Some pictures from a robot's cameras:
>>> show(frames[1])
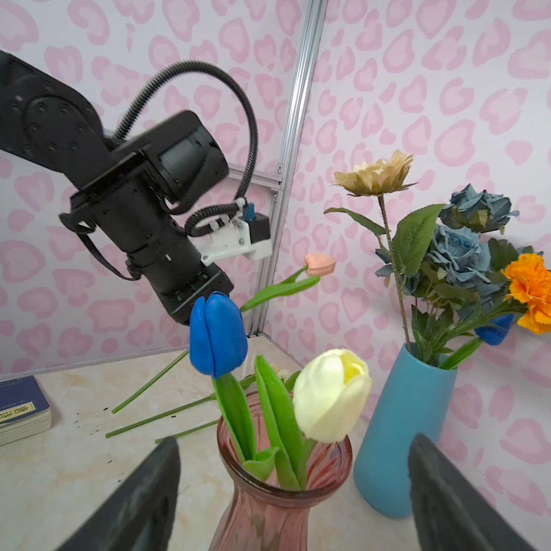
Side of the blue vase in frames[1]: right.
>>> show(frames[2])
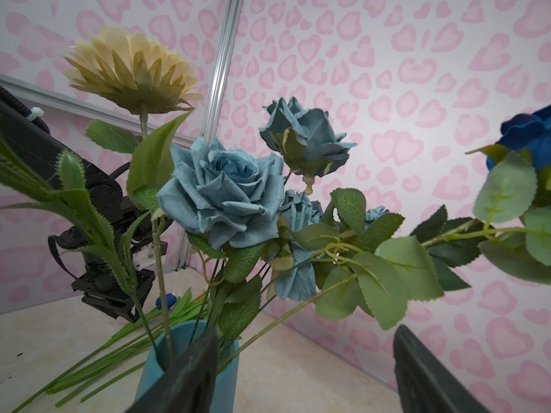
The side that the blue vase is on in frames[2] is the left.
